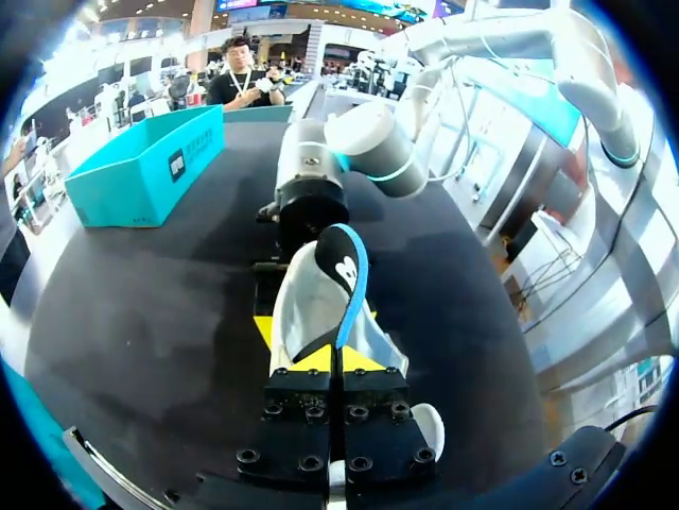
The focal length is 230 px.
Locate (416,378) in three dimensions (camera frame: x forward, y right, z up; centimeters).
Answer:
(22.5, 9.2, -13.8)

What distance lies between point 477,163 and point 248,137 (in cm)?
308.6

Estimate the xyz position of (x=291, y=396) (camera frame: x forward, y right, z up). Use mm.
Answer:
(73, -18, -52)

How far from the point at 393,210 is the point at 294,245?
273mm

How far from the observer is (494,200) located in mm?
1615

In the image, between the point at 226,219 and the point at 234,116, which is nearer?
the point at 226,219

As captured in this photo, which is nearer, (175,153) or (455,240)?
(175,153)

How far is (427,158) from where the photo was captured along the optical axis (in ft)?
1.129

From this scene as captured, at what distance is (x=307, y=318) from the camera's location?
0.560 ft

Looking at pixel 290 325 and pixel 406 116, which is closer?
pixel 290 325

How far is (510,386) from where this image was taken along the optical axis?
0.219 meters

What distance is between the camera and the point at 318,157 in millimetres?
287

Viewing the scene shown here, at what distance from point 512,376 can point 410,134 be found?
0.429m

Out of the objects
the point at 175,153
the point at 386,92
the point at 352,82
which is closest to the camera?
the point at 175,153

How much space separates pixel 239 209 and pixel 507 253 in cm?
218.1

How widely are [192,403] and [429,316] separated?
313 mm

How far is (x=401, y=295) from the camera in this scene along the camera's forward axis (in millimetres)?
303

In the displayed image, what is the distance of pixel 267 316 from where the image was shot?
20.1 cm

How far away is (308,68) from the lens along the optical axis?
15.980ft

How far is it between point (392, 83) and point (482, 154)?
1.504 metres

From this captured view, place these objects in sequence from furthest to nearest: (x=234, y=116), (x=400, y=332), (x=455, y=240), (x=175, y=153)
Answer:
(x=234, y=116) > (x=455, y=240) > (x=175, y=153) > (x=400, y=332)

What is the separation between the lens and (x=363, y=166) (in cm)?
31.8

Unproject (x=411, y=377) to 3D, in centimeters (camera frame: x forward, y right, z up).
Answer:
(22.6, 8.5, -13.6)
